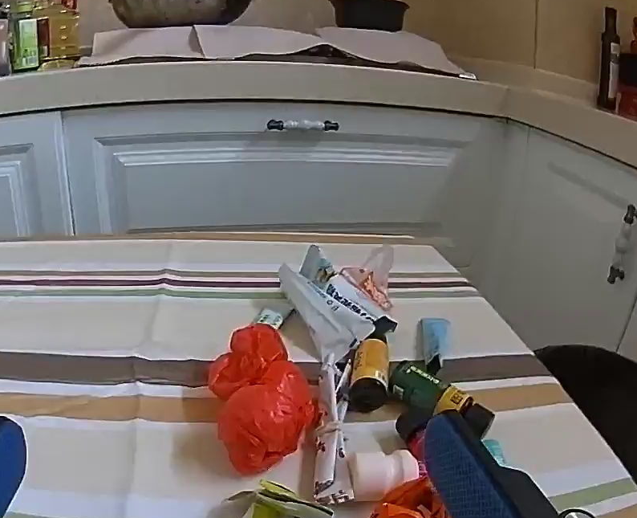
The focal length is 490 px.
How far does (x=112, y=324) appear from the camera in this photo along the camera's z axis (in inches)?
13.88

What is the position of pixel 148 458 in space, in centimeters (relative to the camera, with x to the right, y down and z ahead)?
(-8.8, 10.7, 23.6)

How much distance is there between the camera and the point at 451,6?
1218mm

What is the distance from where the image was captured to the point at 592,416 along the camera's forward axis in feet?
1.664

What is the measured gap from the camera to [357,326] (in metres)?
0.342

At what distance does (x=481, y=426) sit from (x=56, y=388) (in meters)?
0.265

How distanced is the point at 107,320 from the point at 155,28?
2.362ft

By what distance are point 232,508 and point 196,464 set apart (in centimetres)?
3.5

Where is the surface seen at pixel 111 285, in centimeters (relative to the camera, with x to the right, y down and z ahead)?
(-18.3, 2.3, 40.9)

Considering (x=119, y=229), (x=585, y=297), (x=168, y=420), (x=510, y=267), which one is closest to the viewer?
(x=168, y=420)

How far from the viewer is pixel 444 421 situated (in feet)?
0.355

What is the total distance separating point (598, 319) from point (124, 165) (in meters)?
0.810

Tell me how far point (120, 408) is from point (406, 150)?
0.726 metres

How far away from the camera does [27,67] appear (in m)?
0.829

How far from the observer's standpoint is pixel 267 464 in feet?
0.780

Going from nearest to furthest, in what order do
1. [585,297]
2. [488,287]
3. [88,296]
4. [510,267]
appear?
[88,296] < [585,297] < [510,267] < [488,287]

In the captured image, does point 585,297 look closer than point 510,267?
Yes

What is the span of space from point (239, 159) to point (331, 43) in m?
0.262

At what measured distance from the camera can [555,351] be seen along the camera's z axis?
0.495m

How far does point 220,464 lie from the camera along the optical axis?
9.50 inches

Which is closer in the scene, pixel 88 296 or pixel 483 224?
pixel 88 296

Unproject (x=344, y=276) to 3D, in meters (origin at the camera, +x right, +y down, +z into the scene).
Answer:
(0.021, 0.014, 0.400)

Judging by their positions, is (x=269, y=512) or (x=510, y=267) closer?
(x=269, y=512)
